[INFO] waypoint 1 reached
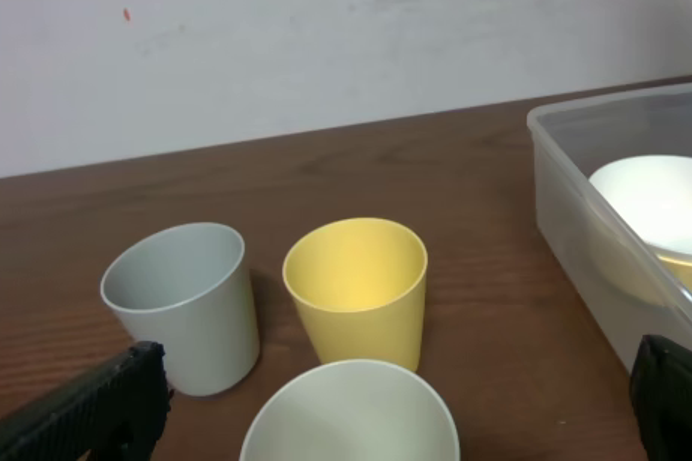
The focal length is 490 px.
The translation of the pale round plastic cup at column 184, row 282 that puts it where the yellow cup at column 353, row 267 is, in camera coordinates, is 0.108 m to the right, 0.011 m up and 0.008 m back.
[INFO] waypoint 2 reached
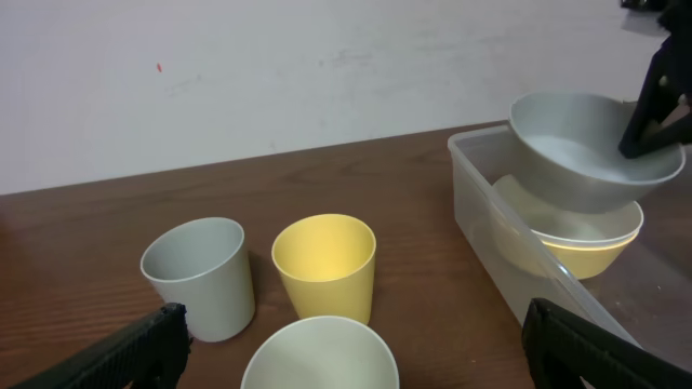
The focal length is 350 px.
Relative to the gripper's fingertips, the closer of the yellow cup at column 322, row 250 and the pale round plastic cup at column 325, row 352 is the pale round plastic cup.
